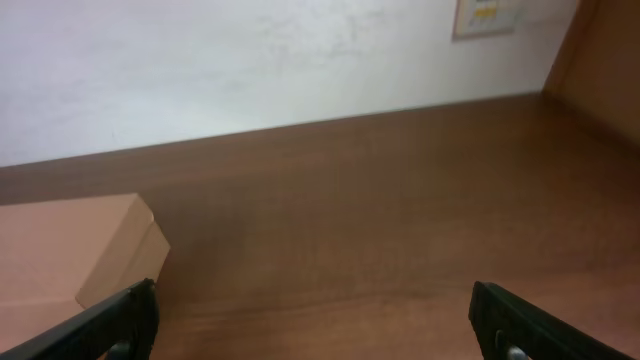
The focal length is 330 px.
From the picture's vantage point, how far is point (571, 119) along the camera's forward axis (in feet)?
1.980

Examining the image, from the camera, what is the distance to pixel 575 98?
2.130 ft

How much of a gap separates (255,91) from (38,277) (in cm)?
44.2

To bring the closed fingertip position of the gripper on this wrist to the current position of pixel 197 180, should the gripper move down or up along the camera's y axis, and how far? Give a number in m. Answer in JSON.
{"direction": "up", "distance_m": 0.032}

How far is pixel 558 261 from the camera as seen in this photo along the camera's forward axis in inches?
14.65

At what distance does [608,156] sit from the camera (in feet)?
1.676

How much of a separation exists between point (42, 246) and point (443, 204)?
47.7 centimetres

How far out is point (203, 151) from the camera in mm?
629

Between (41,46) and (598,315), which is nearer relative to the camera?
(598,315)

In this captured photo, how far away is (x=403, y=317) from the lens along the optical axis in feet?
1.107

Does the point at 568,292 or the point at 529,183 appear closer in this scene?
the point at 568,292

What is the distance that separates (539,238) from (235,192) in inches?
16.90

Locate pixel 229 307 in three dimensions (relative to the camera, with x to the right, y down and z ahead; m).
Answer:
(-0.099, 0.145, 0.364)

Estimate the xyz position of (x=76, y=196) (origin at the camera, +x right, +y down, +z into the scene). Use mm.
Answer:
(-414, 30, 553)

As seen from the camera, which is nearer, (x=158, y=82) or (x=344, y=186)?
(x=344, y=186)

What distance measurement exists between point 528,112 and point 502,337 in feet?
2.265

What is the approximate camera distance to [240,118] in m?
0.657

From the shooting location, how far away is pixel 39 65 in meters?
0.549

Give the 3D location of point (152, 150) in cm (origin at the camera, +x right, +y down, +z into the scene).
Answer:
(-33.1, -5.7, 65.0)

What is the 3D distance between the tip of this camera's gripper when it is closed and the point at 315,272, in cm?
30.6

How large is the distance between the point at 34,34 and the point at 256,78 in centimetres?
35.7

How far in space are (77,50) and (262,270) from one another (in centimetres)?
49.3

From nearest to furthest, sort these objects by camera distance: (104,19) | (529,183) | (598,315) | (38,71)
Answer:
1. (598,315)
2. (529,183)
3. (104,19)
4. (38,71)

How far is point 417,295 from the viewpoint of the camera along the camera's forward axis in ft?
1.166

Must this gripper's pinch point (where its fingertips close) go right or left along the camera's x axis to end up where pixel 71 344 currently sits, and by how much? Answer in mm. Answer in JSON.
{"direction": "left", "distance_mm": 47}

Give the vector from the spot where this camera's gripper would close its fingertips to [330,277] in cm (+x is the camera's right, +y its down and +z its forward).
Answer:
(1.6, 8.1, 28.8)

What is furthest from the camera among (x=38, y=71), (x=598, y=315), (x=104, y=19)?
(x=38, y=71)
